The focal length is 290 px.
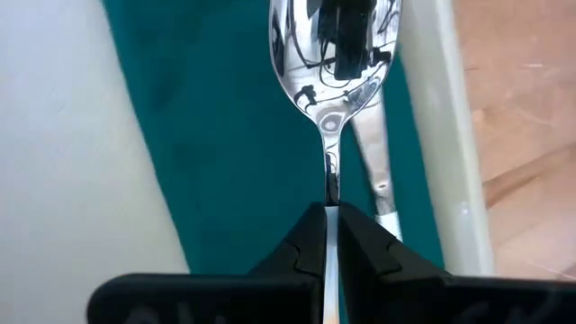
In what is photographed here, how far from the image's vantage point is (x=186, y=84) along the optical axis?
11.8 cm

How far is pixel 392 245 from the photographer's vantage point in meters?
0.070

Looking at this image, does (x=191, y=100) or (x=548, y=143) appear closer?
(x=191, y=100)

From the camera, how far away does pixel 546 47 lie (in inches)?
8.19

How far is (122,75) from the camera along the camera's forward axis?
0.362 ft

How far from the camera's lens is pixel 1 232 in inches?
3.88

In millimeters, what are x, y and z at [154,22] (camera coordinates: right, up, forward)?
(-53, 56, 113)

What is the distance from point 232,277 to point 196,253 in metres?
0.093

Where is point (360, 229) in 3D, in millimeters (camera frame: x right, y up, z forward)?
(19, -18, 79)

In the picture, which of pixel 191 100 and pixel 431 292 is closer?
pixel 431 292

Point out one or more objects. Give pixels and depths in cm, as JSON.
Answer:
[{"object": "dark green napkin", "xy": [225, 126], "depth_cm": 12.4}, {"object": "orange-handled spoon", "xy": [335, 54], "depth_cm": 9.4}, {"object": "knife", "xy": [378, 184], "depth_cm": 14.9}]

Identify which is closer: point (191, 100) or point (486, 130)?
point (191, 100)

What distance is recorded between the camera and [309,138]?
0.138 m

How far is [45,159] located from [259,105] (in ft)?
0.269

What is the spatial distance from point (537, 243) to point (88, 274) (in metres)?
0.271

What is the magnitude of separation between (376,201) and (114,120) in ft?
0.404

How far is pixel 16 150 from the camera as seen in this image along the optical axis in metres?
0.100

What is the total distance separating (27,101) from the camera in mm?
101
